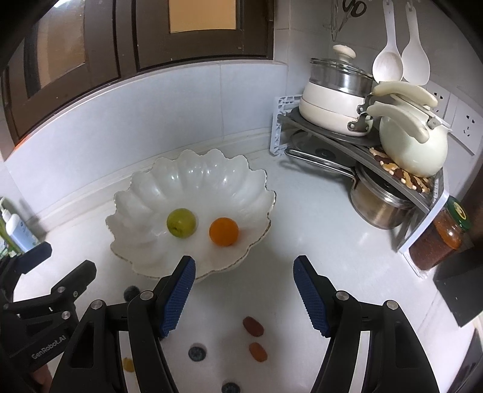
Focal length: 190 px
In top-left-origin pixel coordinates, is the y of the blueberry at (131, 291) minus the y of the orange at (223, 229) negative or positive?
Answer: Positive.
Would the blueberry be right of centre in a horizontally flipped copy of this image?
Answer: Yes.
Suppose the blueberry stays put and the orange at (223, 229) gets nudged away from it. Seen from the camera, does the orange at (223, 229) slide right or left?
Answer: Right.
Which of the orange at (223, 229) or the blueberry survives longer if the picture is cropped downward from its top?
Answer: The blueberry.
